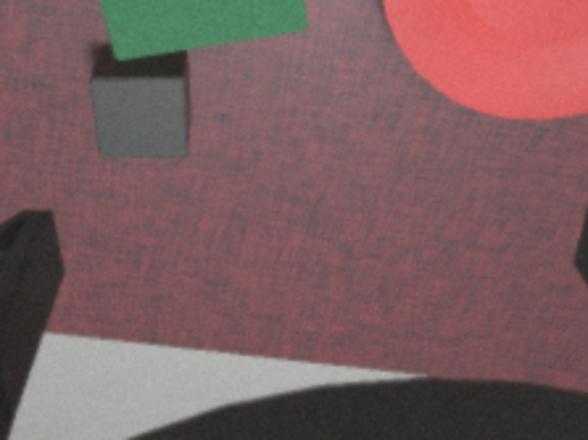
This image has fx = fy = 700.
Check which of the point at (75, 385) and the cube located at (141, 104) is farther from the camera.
the point at (75, 385)
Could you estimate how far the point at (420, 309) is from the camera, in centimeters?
~57.2 centimeters
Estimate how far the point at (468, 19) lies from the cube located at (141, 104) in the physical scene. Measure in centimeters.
~20.3 centimeters
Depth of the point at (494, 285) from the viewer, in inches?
~22.2 inches
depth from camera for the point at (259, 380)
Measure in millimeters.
~1509 millimeters
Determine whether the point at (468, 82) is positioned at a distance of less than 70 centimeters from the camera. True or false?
true
